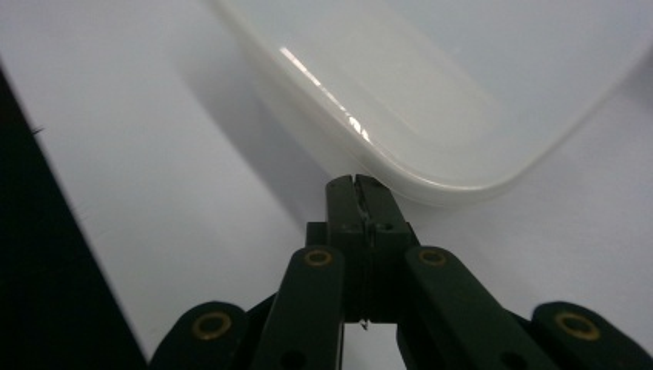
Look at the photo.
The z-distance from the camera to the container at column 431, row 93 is 0.172 m.
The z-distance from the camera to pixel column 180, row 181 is 0.157 m.
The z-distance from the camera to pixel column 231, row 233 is 0.150 m.
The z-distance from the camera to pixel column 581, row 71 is 0.178 m.
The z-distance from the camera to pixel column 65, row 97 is 0.169 m.
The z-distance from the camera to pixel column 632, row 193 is 0.155 m.
